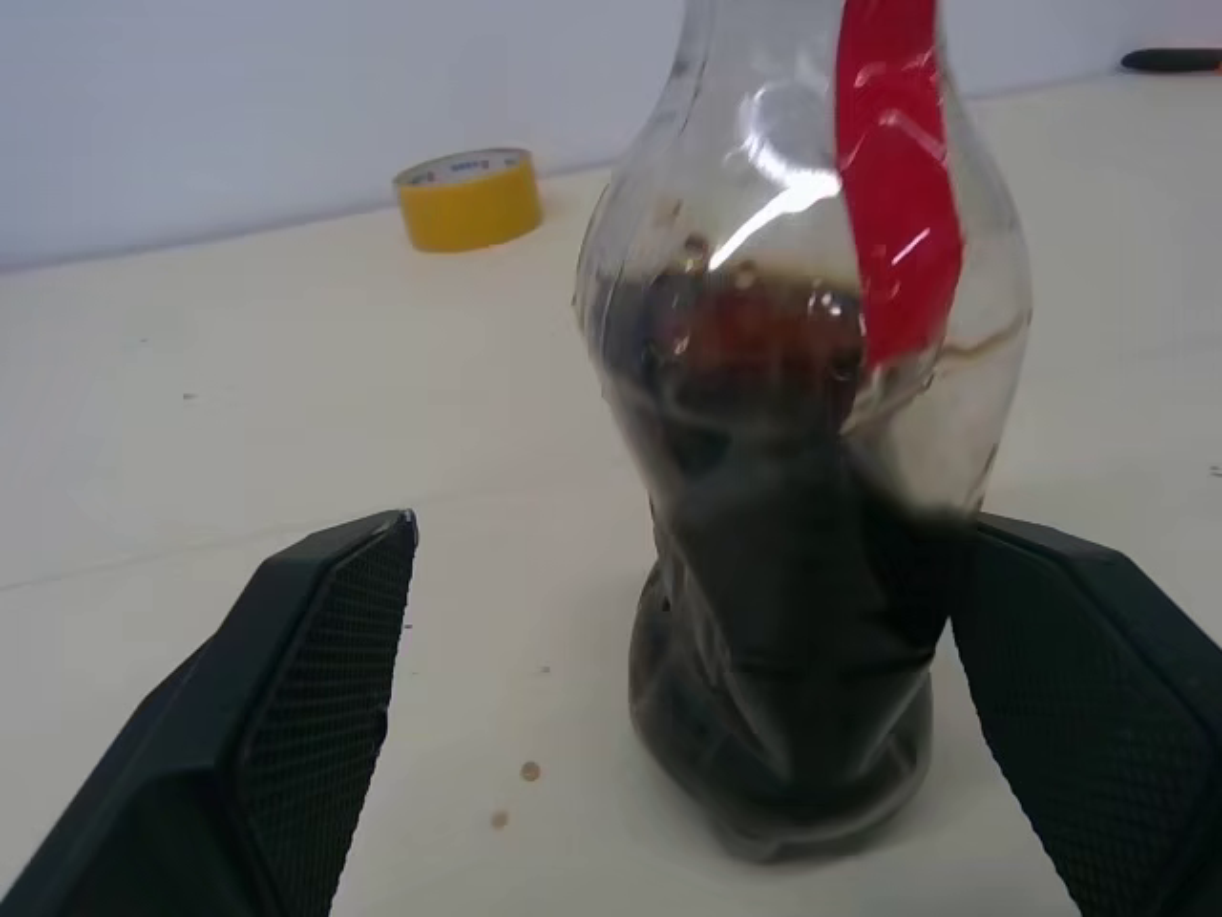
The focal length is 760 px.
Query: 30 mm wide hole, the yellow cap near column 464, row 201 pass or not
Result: No.
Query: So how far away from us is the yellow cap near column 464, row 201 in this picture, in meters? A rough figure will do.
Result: 0.42 m.
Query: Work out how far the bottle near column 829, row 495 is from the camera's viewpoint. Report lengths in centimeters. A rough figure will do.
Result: 8 cm.
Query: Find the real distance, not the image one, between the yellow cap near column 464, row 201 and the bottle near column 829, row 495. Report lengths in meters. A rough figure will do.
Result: 0.39 m.
